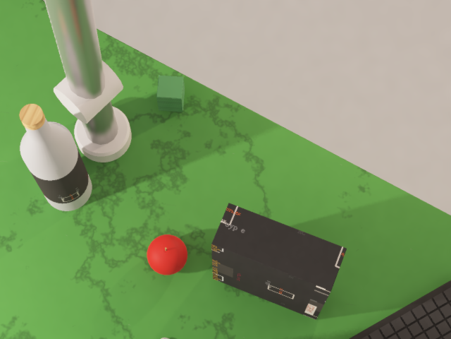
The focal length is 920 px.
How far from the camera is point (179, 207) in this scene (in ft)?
4.78

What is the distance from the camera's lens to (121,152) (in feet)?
4.82

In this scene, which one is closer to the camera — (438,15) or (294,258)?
(294,258)

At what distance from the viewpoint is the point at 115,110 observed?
147.3 cm

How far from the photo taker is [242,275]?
4.311 feet

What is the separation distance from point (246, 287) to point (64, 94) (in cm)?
39.4

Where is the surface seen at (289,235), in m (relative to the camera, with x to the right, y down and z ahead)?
(0.086, 0.088, 1.225)

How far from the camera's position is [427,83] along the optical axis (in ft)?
8.39

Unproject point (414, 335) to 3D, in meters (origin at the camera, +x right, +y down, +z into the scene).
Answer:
(0.282, 0.248, 1.372)

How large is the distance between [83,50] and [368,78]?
5.078ft

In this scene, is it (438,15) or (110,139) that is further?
(438,15)

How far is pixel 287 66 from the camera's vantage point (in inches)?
101.35

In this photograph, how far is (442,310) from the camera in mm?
1385

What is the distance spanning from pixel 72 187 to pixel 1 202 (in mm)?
160

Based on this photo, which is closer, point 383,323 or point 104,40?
point 383,323

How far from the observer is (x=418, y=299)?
1.39m

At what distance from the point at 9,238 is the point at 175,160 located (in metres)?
0.29
